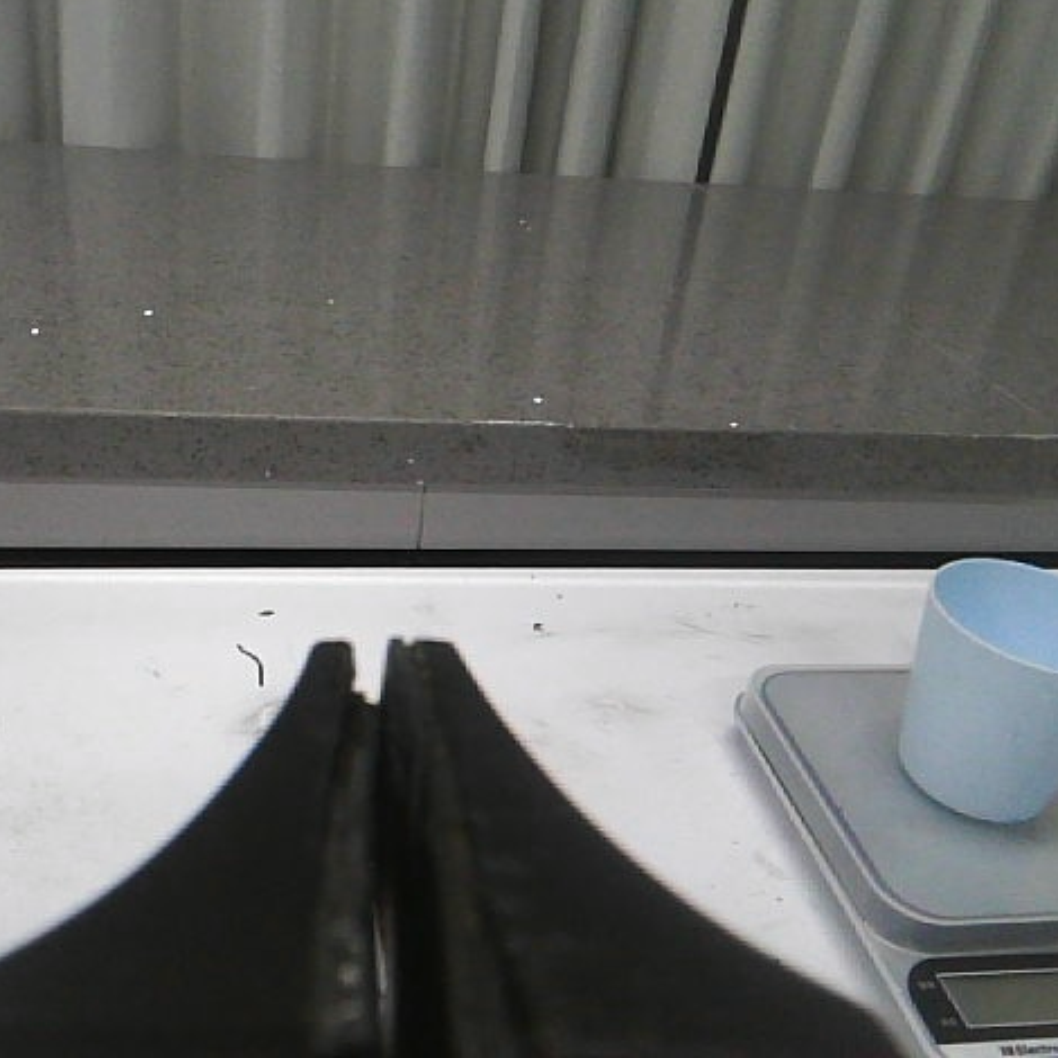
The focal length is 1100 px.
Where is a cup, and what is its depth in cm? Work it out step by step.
Pixel: (1005, 710)
Endpoints: (981, 819), (1036, 568)
Span in the image = sqrt((1036 - 981)^2 + (819 - 568)^2) = 257 px
True span: about 10.1 cm
Depth = focal length * true span / span in the image = 1100 * 10.1 / 257 = 43.2 cm
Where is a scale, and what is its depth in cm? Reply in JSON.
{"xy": [980, 921], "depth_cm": 39.6}
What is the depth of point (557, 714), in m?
0.532
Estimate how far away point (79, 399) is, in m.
0.583
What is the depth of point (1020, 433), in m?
0.639
